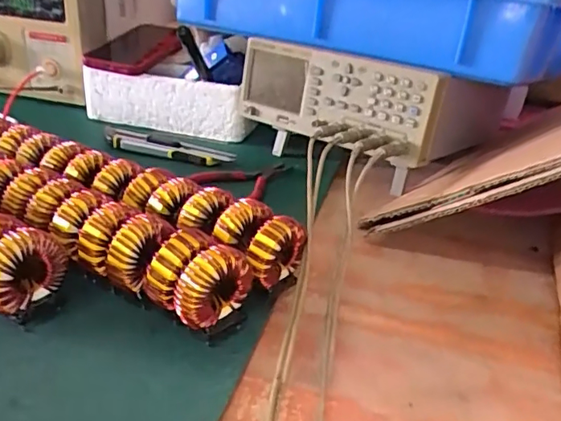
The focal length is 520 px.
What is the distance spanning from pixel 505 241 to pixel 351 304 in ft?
0.60

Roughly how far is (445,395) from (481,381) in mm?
28

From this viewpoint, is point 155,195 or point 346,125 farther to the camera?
point 346,125

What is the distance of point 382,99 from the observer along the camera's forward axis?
45.2cm

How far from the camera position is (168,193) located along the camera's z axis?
0.38 m

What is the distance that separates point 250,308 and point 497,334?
0.17 meters

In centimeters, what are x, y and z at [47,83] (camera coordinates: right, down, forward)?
(-29.2, -15.8, 64.6)

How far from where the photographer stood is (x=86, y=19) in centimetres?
65.3

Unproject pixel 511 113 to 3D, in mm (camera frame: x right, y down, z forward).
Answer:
(331, -139, 742)

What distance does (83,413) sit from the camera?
10.39 inches

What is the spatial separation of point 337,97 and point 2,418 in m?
0.36

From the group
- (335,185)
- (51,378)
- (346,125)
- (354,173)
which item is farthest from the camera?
(335,185)

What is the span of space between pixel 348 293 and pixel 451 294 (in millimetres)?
79

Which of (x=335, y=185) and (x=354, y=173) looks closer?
(x=354, y=173)

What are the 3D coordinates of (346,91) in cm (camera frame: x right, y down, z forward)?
(6.0, -10.6, 46.5)

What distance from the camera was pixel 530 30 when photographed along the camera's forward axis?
0.42 metres

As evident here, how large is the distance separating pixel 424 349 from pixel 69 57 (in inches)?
20.53

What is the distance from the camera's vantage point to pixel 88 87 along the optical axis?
0.63 meters

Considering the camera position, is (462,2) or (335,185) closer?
(462,2)

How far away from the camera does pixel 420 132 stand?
444 millimetres

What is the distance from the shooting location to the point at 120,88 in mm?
605

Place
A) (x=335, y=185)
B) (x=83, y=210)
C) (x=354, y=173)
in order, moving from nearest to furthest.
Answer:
(x=83, y=210), (x=354, y=173), (x=335, y=185)

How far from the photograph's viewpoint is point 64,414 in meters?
0.26
